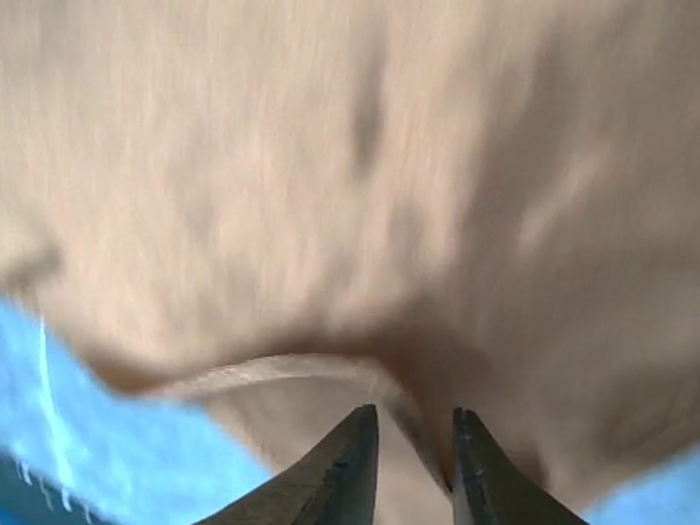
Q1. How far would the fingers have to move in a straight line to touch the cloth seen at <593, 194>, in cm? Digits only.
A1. 6.4

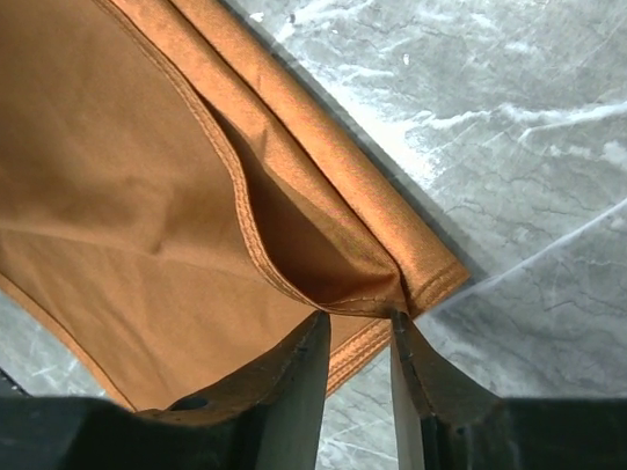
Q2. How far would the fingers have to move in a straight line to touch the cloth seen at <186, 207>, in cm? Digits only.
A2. 10.2

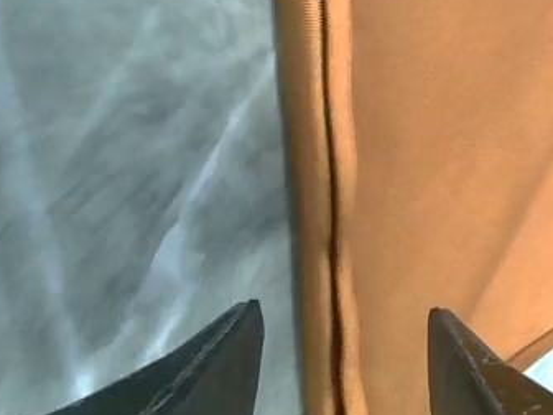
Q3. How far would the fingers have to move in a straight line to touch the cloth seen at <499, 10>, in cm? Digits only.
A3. 11.1

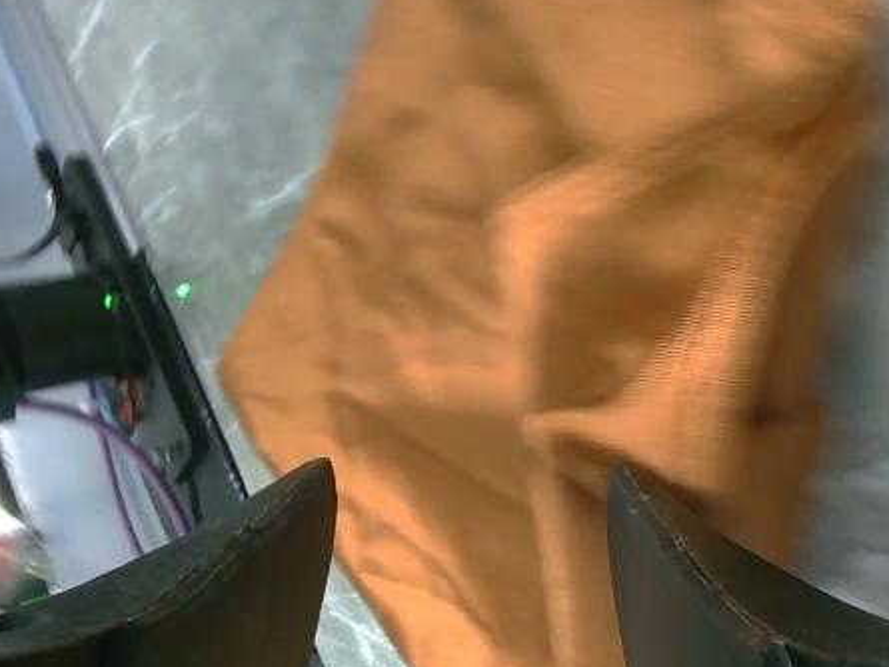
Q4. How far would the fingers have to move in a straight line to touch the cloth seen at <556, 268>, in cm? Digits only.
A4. 4.8

